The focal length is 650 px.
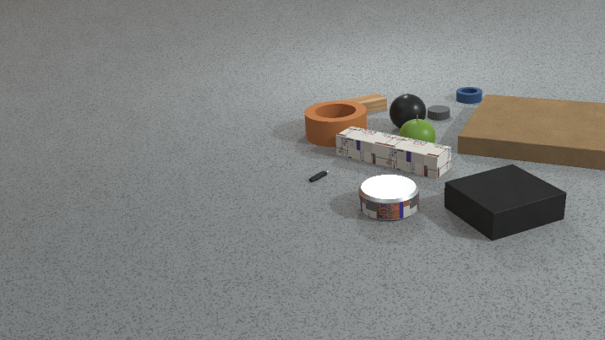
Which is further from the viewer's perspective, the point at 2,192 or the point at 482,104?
the point at 482,104

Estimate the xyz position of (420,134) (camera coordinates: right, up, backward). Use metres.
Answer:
(0.194, 0.058, -1.072)

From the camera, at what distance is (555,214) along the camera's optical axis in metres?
0.87

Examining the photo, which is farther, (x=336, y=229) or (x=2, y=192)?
(x=2, y=192)

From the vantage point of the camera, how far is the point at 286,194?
3.283 ft

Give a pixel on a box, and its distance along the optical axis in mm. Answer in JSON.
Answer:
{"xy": [504, 201], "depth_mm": 850}

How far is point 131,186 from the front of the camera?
3.491 ft

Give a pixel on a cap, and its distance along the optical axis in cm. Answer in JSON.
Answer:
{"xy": [438, 112], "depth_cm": 123.2}

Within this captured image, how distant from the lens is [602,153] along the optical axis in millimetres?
992

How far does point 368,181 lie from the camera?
942 millimetres

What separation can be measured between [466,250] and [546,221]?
0.13m

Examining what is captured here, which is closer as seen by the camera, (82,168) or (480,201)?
(480,201)

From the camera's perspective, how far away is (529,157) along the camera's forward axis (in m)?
1.04

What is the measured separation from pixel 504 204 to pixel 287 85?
0.77 m

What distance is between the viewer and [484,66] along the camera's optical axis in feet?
5.04

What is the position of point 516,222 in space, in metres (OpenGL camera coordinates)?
(0.276, -0.067, -0.845)

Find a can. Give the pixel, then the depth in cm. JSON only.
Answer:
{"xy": [389, 197], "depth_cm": 89.3}

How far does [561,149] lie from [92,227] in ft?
2.37

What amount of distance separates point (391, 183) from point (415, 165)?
0.11m

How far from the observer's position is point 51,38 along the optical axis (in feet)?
7.18
